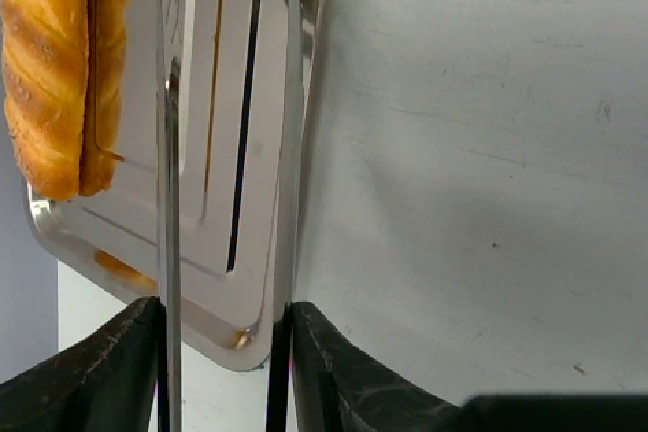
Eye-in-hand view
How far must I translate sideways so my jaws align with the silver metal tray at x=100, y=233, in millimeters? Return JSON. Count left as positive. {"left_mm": 93}
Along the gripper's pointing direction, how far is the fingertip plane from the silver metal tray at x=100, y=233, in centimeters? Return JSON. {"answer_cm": 16}
